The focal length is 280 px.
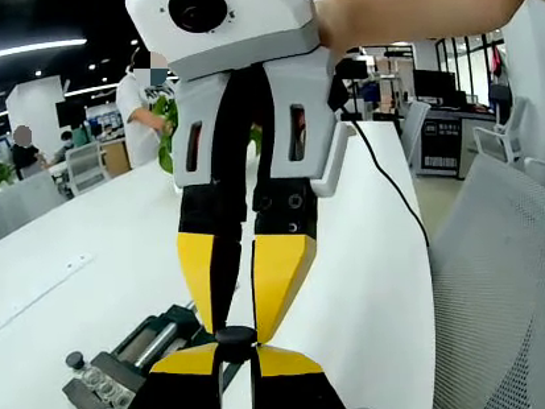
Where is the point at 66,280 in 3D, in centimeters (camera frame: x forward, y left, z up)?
(39.0, 36.8, -13.3)

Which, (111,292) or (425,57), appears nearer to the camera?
(111,292)

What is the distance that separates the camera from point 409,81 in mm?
4442

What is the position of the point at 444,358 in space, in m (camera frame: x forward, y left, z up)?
(0.214, -0.183, -0.148)

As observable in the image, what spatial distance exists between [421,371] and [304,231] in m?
0.210

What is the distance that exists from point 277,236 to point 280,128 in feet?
0.145

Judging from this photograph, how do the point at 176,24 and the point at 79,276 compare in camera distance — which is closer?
the point at 176,24

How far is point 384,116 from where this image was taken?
13.249ft

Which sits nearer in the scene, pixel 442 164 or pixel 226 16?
pixel 226 16

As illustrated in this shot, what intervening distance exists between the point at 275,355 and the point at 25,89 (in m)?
5.546

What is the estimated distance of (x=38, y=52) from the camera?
282.3 centimetres

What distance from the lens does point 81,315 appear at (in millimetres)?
302

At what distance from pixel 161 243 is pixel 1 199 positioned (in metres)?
0.992

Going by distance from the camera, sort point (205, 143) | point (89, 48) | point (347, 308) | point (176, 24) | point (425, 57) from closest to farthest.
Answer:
point (176, 24) < point (205, 143) < point (347, 308) < point (89, 48) < point (425, 57)

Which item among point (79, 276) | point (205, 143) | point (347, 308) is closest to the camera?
point (205, 143)

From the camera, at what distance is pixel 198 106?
5.19 inches

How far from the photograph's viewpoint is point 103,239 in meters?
0.540

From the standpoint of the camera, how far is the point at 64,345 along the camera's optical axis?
0.810 ft

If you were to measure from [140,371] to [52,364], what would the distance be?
0.161 metres

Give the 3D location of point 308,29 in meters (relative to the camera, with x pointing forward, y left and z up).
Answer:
(0.099, -0.017, 0.073)

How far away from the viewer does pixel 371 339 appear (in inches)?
9.59

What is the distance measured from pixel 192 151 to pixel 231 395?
0.204m

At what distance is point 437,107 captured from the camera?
7.652 ft
